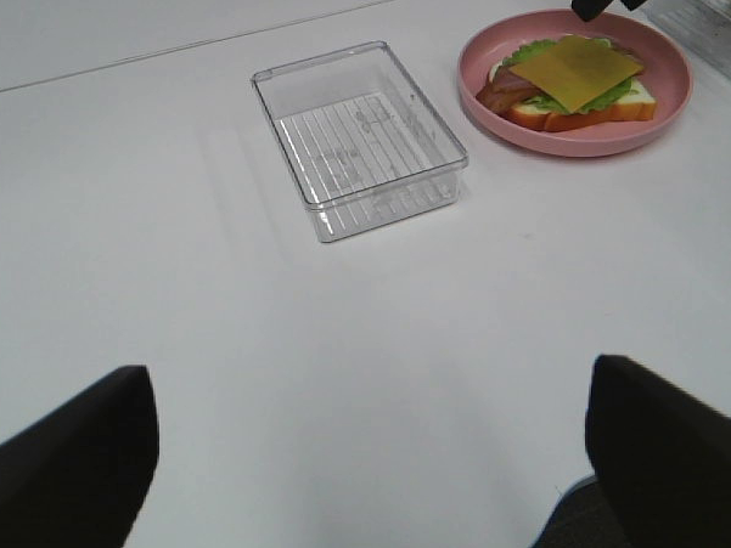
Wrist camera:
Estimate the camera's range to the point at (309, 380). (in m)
Maybe 0.401 m.
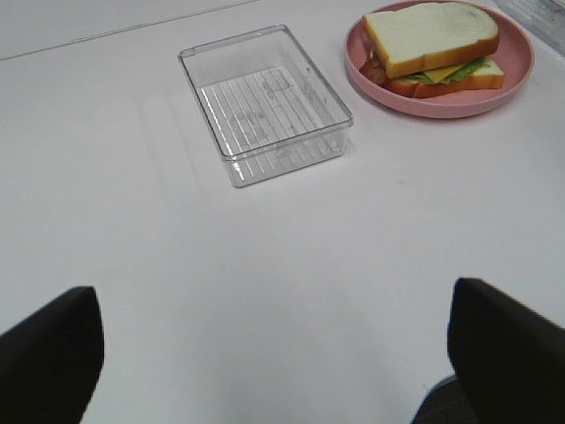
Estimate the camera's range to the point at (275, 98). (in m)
Maybe 0.557 m.
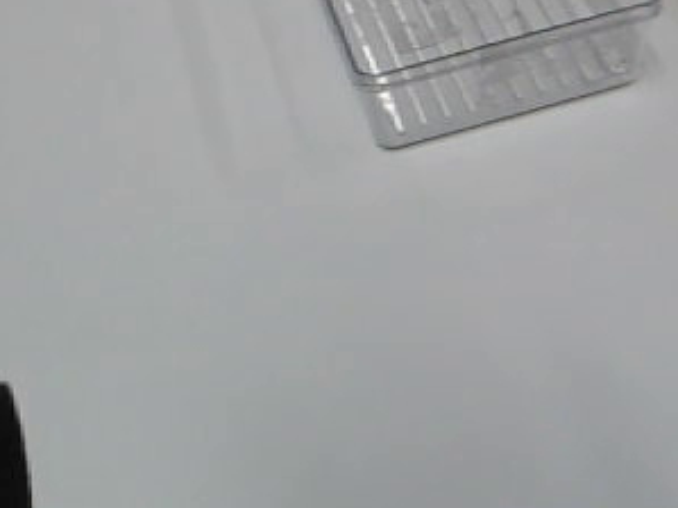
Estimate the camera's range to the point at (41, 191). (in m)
Maybe 0.482 m.
